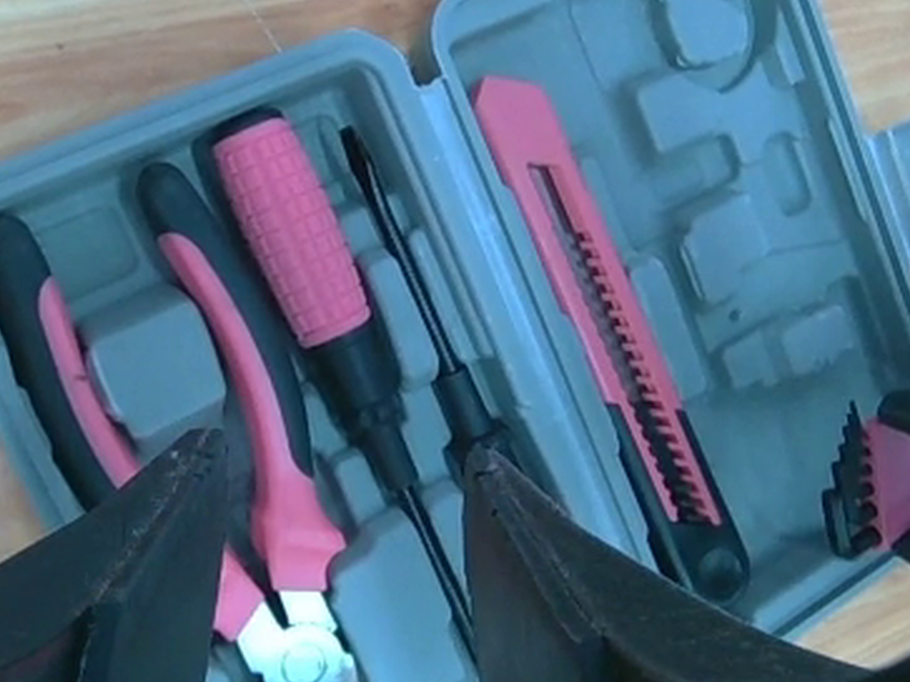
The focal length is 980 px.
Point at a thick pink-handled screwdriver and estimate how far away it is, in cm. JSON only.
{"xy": [284, 211], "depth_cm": 22.9}
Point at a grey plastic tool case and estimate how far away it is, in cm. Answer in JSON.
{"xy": [768, 224], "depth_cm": 29.1}
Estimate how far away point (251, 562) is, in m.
0.234
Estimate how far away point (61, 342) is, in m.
0.214
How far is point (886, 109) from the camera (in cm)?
32.0
